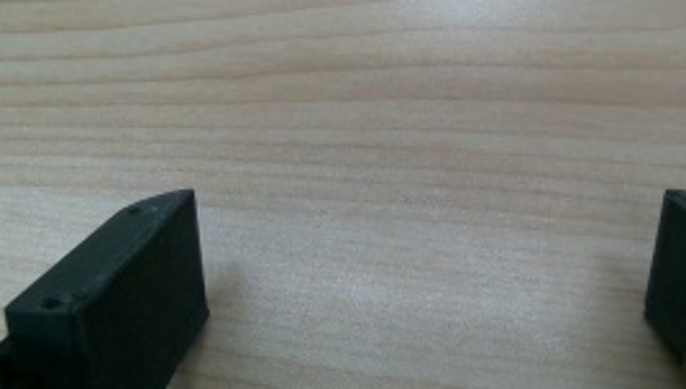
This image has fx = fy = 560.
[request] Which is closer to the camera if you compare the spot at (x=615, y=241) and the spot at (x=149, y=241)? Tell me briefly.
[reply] The spot at (x=149, y=241), I think.
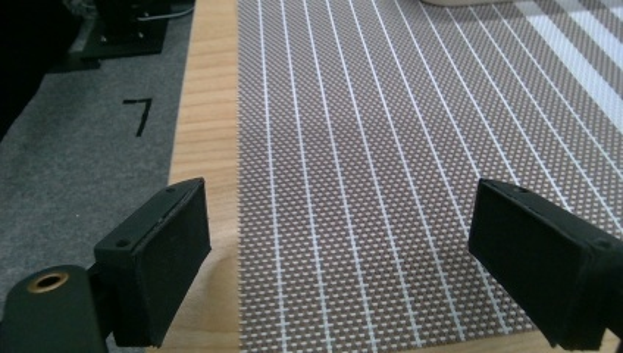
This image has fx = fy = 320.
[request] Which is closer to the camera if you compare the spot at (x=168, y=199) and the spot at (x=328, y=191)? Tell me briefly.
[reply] The spot at (x=168, y=199), I think.
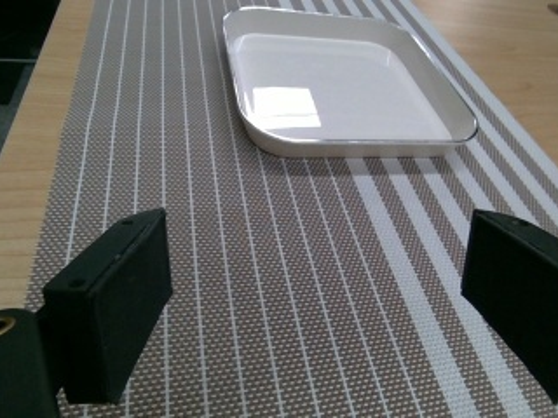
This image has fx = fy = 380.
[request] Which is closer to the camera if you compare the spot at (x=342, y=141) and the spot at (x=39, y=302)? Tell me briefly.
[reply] The spot at (x=39, y=302), I think.
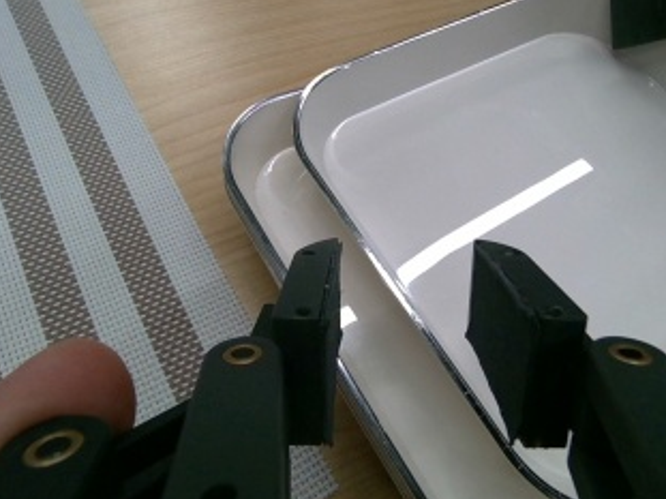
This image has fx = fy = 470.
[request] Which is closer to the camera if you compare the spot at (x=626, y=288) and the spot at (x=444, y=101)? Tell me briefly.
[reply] The spot at (x=626, y=288), I think.
